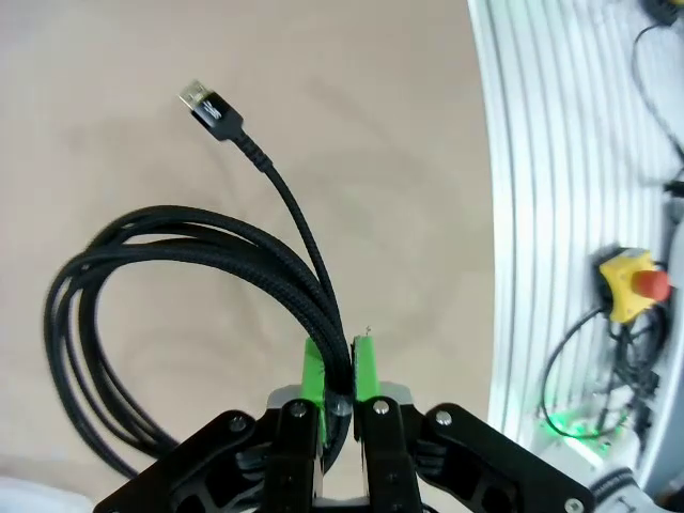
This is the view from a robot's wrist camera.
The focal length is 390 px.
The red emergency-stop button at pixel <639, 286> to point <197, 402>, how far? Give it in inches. 19.7
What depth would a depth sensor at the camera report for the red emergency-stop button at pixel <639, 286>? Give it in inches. 15.1
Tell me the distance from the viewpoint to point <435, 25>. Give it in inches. 9.0
